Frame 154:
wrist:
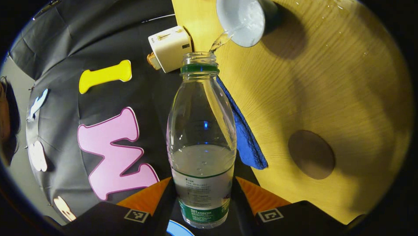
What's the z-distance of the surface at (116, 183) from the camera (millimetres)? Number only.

362

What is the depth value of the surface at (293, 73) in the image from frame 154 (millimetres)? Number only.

137

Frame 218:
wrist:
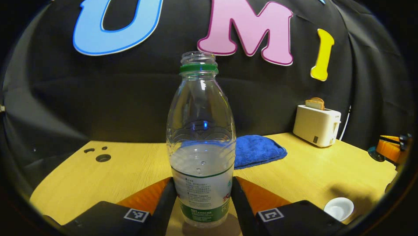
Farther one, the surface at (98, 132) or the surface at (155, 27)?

surface at (98, 132)

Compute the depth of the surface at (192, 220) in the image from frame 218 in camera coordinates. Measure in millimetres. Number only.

117

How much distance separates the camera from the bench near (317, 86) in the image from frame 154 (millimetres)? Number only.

110

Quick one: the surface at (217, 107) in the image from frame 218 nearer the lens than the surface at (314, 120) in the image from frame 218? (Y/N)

Y

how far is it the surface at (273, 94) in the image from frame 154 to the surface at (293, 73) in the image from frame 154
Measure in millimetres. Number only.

65

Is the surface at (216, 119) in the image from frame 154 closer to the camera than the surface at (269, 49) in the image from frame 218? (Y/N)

Y

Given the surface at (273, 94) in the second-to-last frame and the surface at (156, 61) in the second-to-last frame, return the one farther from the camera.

surface at (156, 61) in the second-to-last frame

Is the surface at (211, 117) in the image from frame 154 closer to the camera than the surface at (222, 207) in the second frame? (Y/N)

Y

